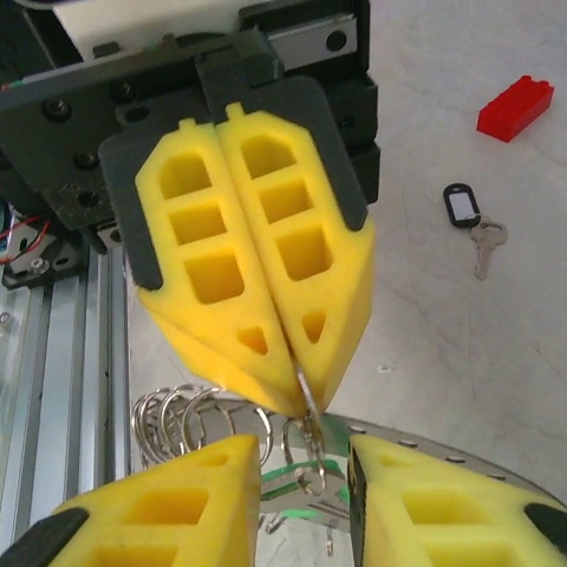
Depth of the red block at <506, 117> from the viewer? ~38.2 cm
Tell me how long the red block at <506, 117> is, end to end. ~6.7 cm
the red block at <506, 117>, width ~3.5 cm
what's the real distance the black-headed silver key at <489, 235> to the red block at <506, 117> ~11.9 cm
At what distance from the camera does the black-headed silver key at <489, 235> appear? ~33.4 cm
